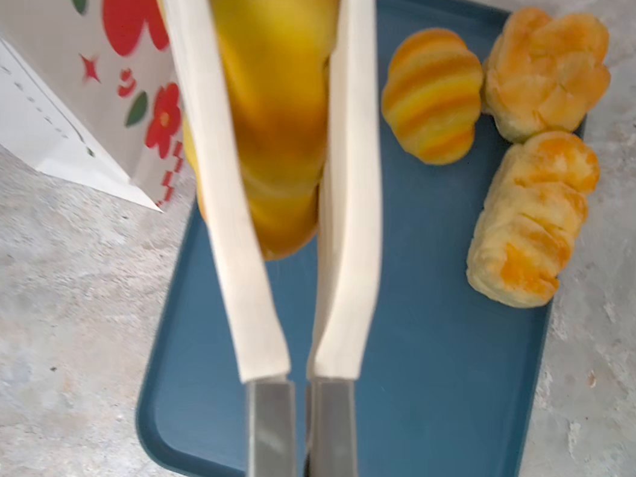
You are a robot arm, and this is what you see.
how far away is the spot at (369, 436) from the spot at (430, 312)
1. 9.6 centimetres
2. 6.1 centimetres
1.
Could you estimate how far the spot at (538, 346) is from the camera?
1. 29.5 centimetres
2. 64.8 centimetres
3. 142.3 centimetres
1.
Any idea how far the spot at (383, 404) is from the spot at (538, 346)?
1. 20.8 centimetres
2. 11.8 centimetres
2.
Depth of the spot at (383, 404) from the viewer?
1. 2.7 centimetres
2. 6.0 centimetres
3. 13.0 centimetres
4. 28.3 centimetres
4.
